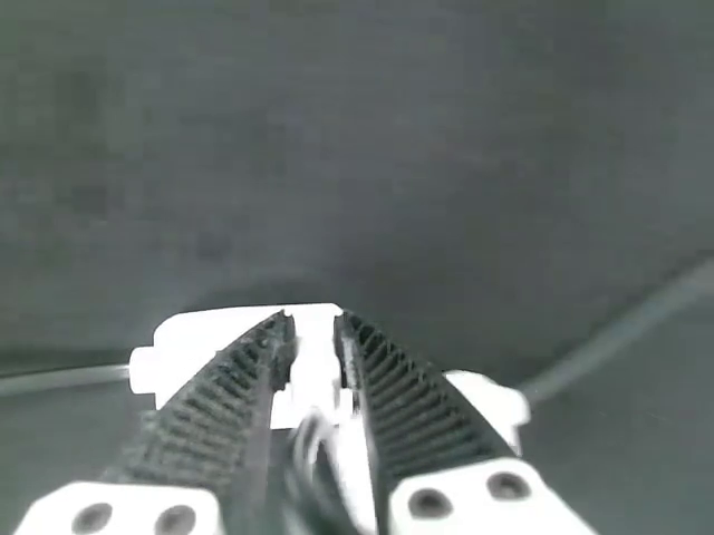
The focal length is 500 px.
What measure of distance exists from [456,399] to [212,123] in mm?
94

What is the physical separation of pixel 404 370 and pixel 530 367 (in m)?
0.077

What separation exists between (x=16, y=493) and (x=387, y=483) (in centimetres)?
11.6

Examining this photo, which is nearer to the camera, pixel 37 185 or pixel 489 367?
pixel 37 185

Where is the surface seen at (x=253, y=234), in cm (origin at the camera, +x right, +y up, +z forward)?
(-3.2, 0.9, 14.1)

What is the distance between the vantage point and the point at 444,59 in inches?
5.77

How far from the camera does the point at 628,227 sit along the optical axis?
0.170 m

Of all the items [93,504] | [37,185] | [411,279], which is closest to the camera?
[93,504]

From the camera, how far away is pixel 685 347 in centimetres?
18.3

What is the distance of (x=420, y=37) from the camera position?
0.144 m

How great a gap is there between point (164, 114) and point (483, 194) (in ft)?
0.307

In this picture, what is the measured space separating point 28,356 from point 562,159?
0.164 m

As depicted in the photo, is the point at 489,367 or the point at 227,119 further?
the point at 489,367

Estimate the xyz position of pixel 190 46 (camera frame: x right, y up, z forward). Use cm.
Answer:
(-4.6, 5.7, 13.0)

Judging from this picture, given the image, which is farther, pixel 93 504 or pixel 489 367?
pixel 489 367

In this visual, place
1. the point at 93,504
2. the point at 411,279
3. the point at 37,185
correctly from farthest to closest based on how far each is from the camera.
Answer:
the point at 411,279 → the point at 37,185 → the point at 93,504

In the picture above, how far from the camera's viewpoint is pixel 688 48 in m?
0.165

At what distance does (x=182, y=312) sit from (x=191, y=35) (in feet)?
0.240

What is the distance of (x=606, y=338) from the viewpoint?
0.174 m

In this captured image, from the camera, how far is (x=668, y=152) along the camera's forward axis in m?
0.169

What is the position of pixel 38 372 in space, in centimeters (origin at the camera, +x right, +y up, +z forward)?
(-8.7, -2.8, 13.3)

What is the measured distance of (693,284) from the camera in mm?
180

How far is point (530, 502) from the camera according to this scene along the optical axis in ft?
0.247
